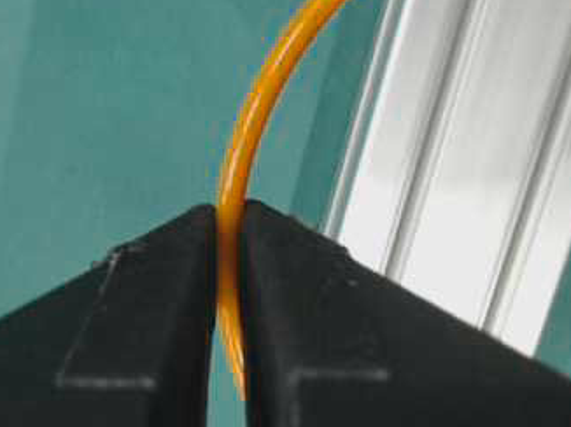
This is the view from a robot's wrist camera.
From this vantage point, how far off is the spot at column 414, row 186? -> It's 29.6 centimeters away.
So how far away from us is the spot at column 65, row 4 in this picture? -> It's roughly 29.5 centimeters from the lens.
How far is the spot at column 35, row 244 from me, looking through this camera? -> That's 32.1 centimeters.
Let me know the depth of the spot at column 451, row 16. -> Roughly 28.0 centimeters.
Give the depth of the spot at column 6, row 102 relative to the camera. -> It's roughly 30.4 centimeters from the lens.
Say whether the spot at column 126, row 160 is located less than 70 centimeters from the camera that shot this. (Y/N) -> Y
